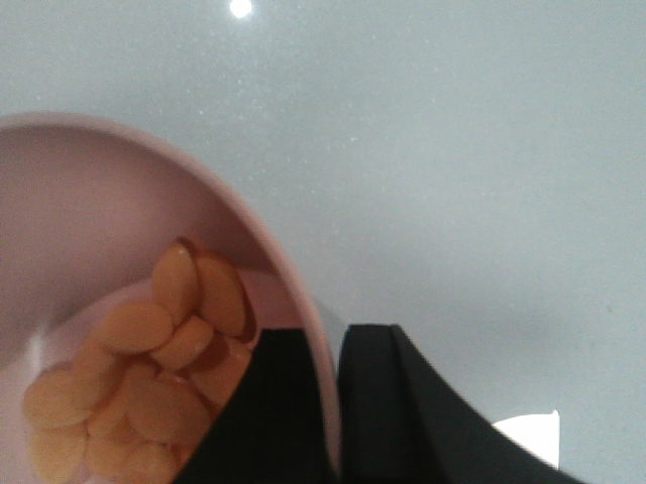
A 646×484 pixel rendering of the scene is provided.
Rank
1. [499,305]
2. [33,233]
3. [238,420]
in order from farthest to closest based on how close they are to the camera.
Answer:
[499,305] > [33,233] > [238,420]

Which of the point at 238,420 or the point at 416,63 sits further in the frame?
the point at 416,63

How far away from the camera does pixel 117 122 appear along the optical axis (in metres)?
0.176

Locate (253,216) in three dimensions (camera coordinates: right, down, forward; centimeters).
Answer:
(-2.1, -0.5, 16.1)

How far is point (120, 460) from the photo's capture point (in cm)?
15.0

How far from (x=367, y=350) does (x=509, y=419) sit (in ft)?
0.249

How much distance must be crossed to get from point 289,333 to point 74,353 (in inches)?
3.41

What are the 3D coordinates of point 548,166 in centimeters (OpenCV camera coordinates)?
(7.2, -2.0, 15.7)

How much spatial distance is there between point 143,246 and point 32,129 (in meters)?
0.043

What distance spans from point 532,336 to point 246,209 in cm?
9.7

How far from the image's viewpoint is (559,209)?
0.156 metres

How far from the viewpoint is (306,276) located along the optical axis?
0.164 m

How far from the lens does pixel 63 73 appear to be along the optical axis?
0.182 m

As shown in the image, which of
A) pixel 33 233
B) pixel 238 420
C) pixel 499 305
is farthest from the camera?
pixel 499 305

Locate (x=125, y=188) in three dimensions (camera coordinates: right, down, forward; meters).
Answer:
(-0.050, -0.011, 0.129)

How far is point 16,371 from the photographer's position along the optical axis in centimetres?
15.1

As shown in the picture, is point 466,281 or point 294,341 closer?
point 294,341

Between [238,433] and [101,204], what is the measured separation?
0.081 meters

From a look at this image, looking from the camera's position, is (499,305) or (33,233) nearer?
(33,233)

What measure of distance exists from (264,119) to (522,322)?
0.106m

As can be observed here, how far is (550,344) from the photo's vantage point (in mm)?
153

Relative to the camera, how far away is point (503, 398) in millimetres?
153

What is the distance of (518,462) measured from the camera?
0.224 feet
